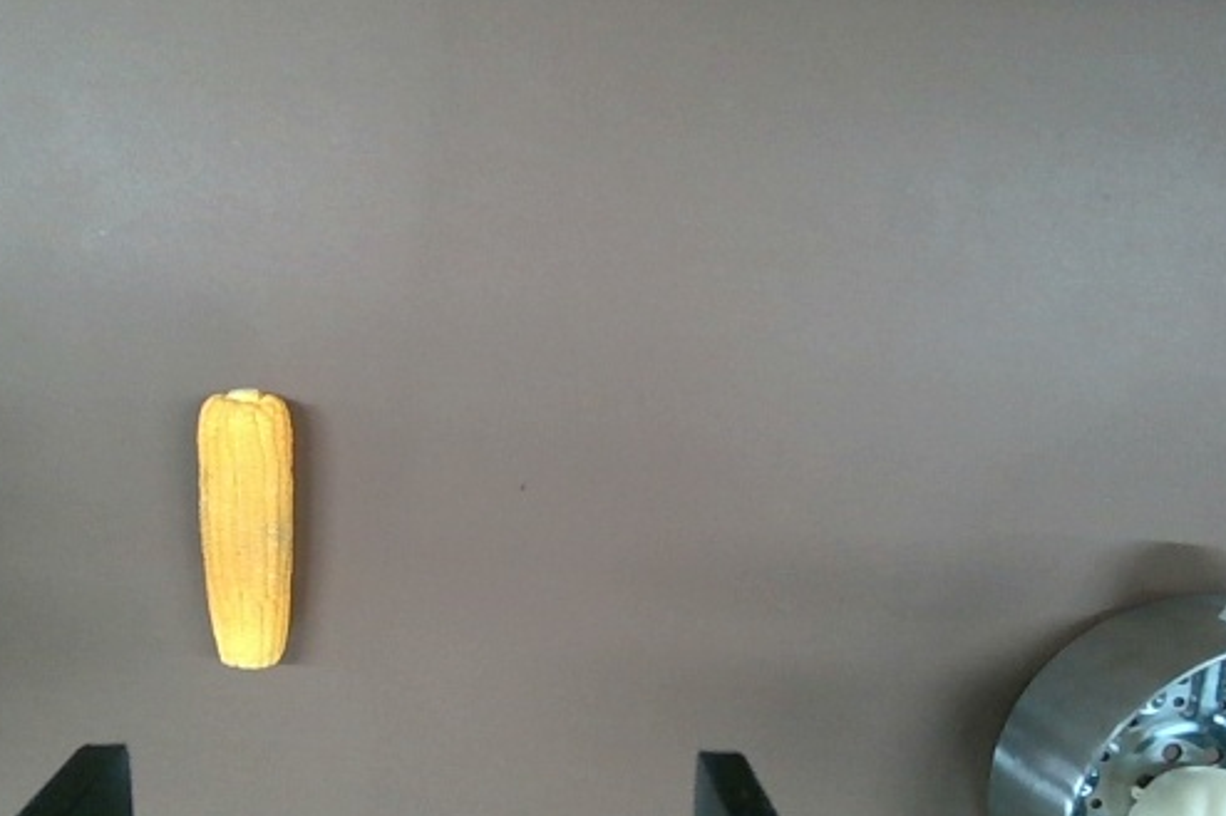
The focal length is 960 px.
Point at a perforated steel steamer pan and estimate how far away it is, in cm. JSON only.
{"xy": [1083, 708], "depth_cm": 50.8}
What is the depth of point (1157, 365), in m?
0.532
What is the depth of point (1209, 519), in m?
0.541
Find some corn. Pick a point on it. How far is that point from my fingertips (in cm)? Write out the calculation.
Where the fingertips would meet: at (422, 775), depth ≈ 16.4 cm
Corn: at (244, 427), depth ≈ 51.2 cm
Ahead = object depth - fingertip depth = 51.2 - 16.4 = 34.8 cm
Right of the fingertips ≈ -11.7 cm
Down from the fingertips ≈ -5.9 cm
Distance = √(ahead² + right² + down²) = √(34.8² + (-11.7)² + (-5.9)²) = 37.2 cm
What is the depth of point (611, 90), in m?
0.526
